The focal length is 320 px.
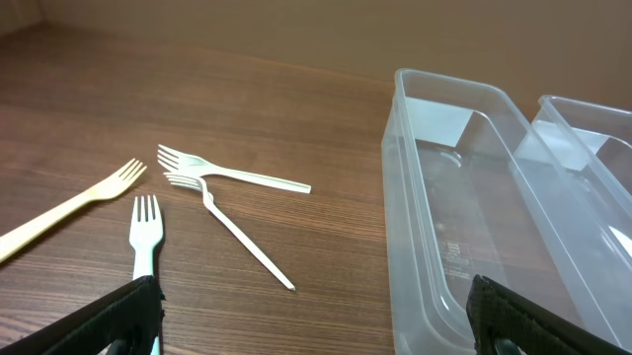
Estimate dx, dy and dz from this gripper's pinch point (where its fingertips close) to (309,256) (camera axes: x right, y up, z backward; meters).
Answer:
(-0.005, -0.035, -0.185)

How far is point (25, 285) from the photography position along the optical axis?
22.6cm

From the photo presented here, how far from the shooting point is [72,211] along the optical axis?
10.76 inches

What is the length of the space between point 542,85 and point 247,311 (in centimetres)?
63.2

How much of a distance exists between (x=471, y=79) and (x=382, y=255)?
1.452 ft

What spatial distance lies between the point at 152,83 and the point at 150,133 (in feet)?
0.426

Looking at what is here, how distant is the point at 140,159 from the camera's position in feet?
1.123

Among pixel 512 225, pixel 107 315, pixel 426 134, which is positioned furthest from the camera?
pixel 426 134

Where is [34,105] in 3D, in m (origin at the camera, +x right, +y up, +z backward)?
(-0.345, 0.090, -0.386)

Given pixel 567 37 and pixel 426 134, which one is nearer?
pixel 426 134

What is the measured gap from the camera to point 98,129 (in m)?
0.369

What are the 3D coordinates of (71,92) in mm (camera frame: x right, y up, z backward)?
(-323, 114, -418)

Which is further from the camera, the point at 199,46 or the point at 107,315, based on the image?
the point at 199,46

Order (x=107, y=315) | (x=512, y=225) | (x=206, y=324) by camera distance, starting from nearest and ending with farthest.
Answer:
(x=107, y=315), (x=206, y=324), (x=512, y=225)

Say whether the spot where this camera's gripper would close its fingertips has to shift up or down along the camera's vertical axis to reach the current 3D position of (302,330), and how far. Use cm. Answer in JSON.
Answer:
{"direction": "down", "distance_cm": 7.7}

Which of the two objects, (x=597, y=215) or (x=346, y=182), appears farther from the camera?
(x=346, y=182)

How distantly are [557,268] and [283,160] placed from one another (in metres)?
0.289

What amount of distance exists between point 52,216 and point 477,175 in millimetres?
447

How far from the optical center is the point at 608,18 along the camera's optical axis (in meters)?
0.495

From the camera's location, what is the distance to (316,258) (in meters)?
0.280

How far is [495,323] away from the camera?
0.081 metres

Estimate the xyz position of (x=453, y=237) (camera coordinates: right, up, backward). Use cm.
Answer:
(13.8, -5.9, -32.3)

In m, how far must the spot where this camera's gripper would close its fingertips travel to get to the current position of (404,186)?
0.168

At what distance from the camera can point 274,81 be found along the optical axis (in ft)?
1.728

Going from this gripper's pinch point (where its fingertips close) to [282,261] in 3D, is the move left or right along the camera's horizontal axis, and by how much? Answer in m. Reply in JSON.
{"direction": "left", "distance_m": 0.028}

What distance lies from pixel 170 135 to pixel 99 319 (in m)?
0.345

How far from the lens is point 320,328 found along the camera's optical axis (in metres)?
0.234
